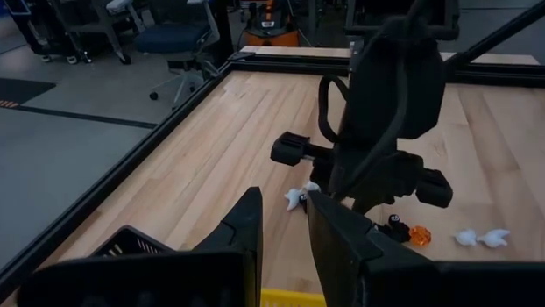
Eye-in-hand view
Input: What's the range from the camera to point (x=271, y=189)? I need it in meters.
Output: 0.411m
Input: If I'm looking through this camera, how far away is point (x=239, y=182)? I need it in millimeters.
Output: 428mm
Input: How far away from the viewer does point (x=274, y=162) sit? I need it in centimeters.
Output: 45.6cm
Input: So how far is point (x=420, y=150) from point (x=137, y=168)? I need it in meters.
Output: 0.464m
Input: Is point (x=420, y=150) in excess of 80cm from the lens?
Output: no
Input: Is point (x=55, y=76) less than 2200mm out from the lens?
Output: no
